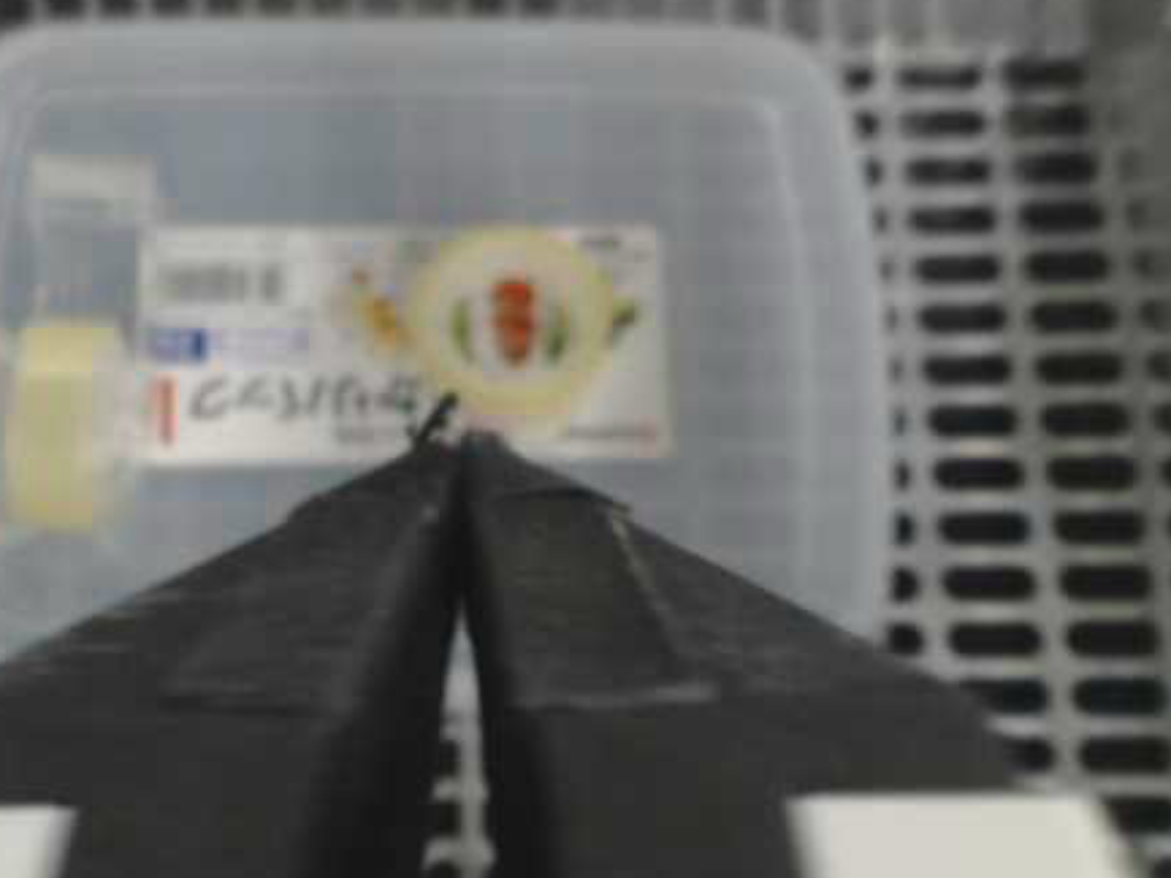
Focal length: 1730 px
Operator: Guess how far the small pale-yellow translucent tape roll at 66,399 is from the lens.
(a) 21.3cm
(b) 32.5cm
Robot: (b)
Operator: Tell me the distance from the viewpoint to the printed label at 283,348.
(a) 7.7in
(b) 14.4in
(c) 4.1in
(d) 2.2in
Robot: (b)
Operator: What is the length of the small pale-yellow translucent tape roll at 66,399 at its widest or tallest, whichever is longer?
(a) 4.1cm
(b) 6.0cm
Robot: (a)
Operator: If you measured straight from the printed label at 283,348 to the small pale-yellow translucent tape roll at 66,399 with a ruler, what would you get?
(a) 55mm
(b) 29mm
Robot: (a)
